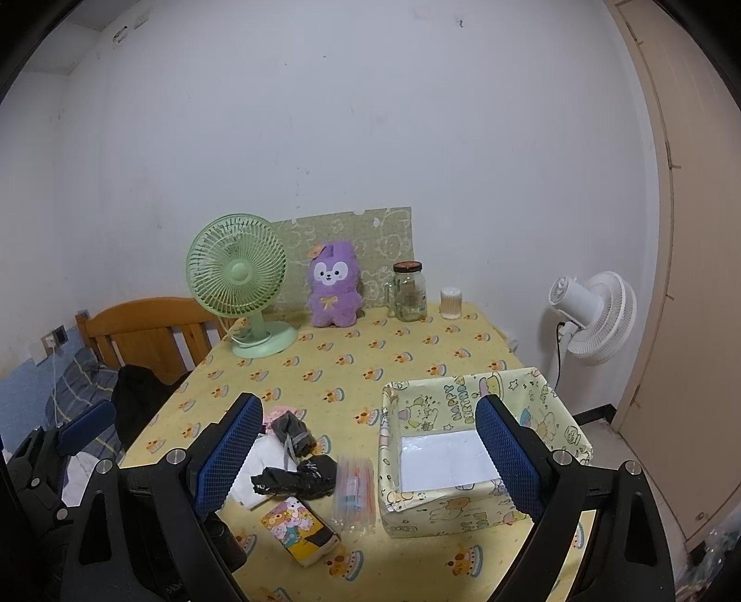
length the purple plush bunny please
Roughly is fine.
22 cm, roughly.

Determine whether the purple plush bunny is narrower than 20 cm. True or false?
True

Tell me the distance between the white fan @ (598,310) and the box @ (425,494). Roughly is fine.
About 76 cm, straight-line.

